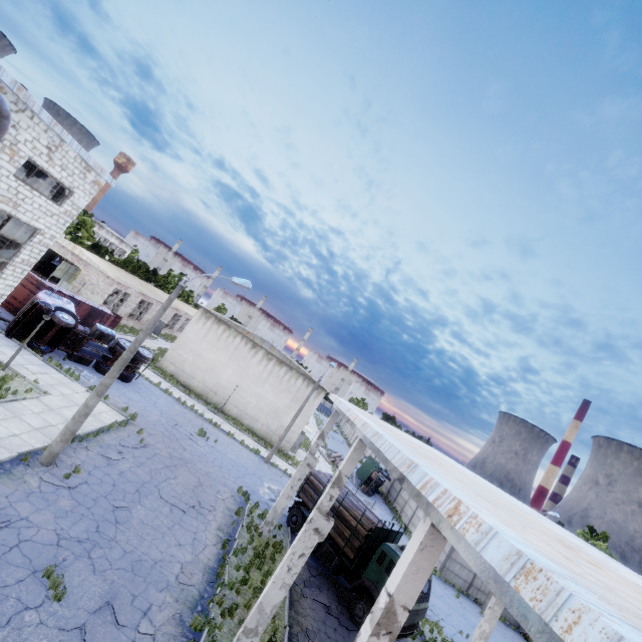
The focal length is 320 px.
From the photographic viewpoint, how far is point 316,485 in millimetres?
19688

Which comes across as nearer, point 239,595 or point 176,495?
point 239,595

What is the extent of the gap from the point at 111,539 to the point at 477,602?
105 ft

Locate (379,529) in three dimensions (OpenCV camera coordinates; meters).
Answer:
(3.05, 10.83, 16.70)

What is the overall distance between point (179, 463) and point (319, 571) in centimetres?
979

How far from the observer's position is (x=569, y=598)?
243cm

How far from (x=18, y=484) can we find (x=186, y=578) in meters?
6.60

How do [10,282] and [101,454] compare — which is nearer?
[101,454]

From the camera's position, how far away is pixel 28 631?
7477 mm

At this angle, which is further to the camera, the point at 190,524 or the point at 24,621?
the point at 190,524

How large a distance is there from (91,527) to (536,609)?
13.8m

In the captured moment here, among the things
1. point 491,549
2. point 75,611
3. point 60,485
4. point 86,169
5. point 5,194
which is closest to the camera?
point 491,549

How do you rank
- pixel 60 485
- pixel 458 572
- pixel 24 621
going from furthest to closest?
pixel 458 572, pixel 60 485, pixel 24 621

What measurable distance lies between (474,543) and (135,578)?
11920mm

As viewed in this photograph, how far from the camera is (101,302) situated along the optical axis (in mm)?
35594

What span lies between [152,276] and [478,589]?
79006mm

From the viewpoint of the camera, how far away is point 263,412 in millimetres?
33719

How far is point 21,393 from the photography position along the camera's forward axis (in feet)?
51.0

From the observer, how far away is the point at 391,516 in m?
37.9

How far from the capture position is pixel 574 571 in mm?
3441

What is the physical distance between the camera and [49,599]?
8336 millimetres

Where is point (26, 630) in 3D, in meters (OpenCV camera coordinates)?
(-6.85, 7.20, 7.47)

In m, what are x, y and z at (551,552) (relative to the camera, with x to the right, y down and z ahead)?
(2.79, 2.80, 3.89)
